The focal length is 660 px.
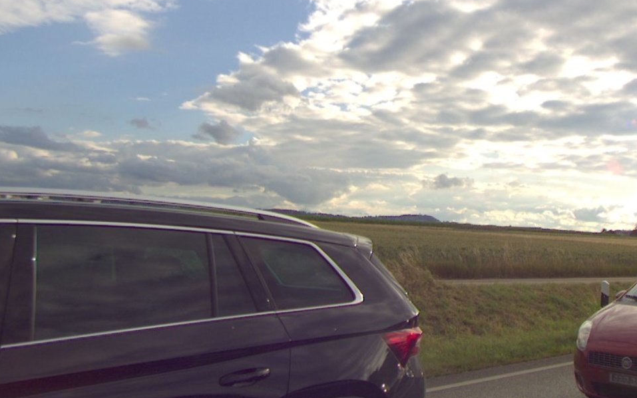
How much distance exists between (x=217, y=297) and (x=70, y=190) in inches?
26.7

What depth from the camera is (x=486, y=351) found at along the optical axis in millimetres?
9062

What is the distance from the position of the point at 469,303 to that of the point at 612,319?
27.0 ft

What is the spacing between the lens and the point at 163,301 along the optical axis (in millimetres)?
2778

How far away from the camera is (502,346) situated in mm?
9815

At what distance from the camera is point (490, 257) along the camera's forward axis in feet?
71.3

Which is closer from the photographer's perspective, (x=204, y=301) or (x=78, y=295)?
(x=78, y=295)

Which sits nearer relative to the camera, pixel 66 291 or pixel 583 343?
pixel 66 291

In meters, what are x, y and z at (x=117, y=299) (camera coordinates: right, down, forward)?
(-0.74, 0.36, 2.47)

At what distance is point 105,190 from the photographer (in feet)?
8.70

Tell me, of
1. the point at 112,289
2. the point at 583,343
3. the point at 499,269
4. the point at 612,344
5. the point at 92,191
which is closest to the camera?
the point at 112,289

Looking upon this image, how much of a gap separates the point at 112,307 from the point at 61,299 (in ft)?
0.87

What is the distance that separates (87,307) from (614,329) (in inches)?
189

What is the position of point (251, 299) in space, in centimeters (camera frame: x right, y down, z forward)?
(-28, 40, 276)

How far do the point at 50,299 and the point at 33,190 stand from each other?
1.45 feet

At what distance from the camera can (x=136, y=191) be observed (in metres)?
2.73

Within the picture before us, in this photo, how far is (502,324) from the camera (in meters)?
13.4

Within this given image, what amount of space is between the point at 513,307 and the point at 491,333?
2.84m

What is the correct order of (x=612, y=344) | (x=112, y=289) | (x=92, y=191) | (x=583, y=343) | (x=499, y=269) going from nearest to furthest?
(x=112, y=289) < (x=92, y=191) < (x=612, y=344) < (x=583, y=343) < (x=499, y=269)

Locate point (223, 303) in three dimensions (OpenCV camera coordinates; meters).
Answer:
(-0.40, 0.43, 2.79)

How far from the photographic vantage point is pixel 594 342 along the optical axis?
5655 mm

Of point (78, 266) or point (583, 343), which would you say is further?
point (583, 343)

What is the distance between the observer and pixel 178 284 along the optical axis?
295cm
